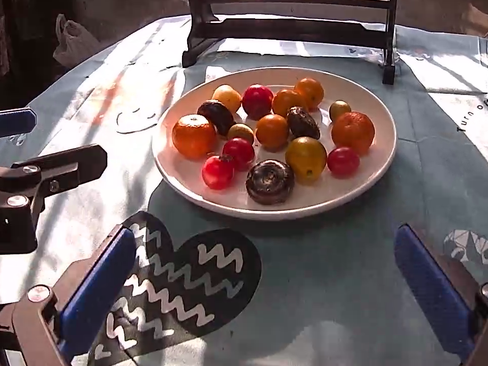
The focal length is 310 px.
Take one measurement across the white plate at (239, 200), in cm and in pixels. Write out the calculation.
Real size ~ 24.6 cm
Edge pixels: (152, 144), (395, 144)
Apparent size = 395 - 152 = 243 px
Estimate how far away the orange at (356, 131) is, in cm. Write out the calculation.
Real size ~ 4.4 cm
Edge pixels: (332, 123), (373, 138)
Apparent size = sqrt((373 - 332)**2 + (138 - 123)**2) = 44 px
Distance from the camera = focal length * real size / apparent size = 310 * 4.4 / 44 = 31.0 cm
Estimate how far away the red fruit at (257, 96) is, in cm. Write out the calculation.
Real size ~ 4.2 cm
Edge pixels: (254, 119), (260, 84)
Apparent size = sqrt((260 - 254)**2 + (119 - 84)**2) = 36 px
Distance from the camera = focal length * real size / apparent size = 310 * 4.2 / 36 = 36.2 cm
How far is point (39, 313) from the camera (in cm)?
5.3
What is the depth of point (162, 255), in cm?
24.5
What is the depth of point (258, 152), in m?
0.333
